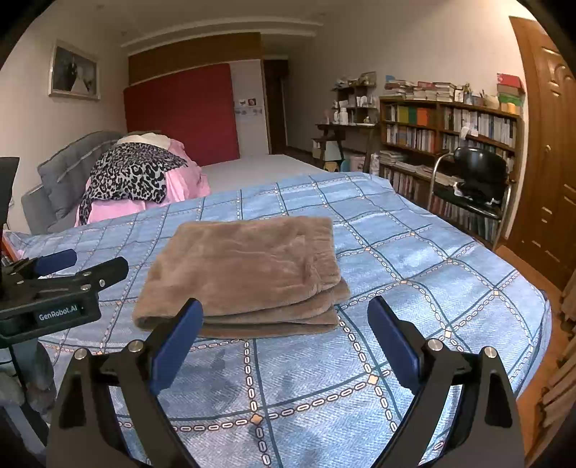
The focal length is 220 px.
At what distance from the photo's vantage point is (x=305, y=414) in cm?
16.9

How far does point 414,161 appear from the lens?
198.5 cm

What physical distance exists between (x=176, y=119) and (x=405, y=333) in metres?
3.793

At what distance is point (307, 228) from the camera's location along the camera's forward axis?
1.194 ft

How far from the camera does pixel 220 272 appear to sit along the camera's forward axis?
1.016 feet

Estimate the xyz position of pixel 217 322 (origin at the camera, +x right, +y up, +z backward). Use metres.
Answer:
(-0.089, -0.111, -0.268)

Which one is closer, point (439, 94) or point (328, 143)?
point (439, 94)

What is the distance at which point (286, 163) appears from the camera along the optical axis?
7.063ft

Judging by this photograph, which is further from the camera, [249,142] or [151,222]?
[249,142]

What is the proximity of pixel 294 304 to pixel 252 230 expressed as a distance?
159 millimetres

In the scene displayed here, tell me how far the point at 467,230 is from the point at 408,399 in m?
1.824

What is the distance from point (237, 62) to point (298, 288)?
4.213m

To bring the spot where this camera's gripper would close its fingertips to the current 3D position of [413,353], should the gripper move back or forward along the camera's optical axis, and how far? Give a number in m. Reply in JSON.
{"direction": "back", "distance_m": 0.064}

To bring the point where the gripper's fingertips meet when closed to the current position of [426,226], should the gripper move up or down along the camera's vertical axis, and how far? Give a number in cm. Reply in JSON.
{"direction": "up", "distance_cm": 6.5}

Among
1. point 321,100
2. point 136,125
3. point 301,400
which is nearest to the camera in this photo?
point 301,400

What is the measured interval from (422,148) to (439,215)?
0.703 meters

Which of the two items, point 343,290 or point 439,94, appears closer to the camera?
point 343,290

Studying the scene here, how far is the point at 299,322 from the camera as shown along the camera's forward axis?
0.869 feet

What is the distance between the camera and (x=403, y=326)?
0.082 meters

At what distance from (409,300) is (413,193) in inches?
85.37

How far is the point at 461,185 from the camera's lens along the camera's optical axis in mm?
999

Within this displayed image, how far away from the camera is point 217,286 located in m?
0.291

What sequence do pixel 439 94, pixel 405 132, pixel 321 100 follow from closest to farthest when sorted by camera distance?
pixel 439 94 < pixel 405 132 < pixel 321 100

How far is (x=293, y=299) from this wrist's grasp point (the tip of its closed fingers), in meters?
0.136

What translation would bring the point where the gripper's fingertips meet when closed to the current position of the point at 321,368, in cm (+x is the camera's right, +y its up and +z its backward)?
(3.9, -11.1, -8.8)

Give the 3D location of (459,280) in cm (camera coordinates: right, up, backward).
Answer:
(29.3, -7.3, -28.4)

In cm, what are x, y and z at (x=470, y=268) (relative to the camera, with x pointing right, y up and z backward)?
(33.8, -5.7, -29.7)
